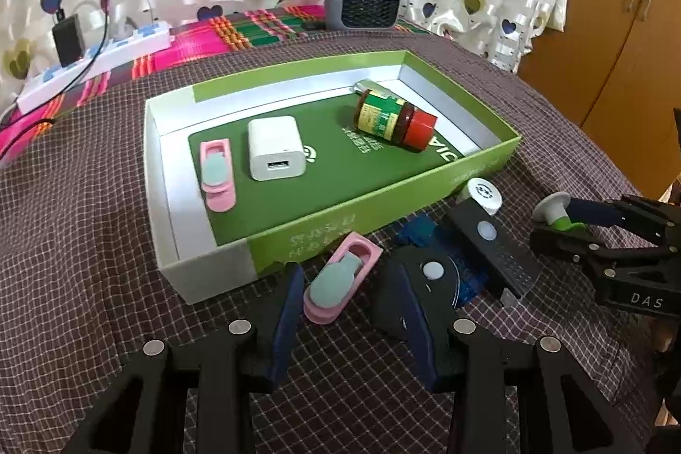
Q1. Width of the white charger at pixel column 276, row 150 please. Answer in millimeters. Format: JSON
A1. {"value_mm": 32}

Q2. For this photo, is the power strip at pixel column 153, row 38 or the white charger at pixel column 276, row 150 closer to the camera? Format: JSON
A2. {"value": "white charger"}

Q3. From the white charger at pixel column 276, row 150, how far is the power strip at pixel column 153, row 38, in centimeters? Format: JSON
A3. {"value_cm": 30.6}

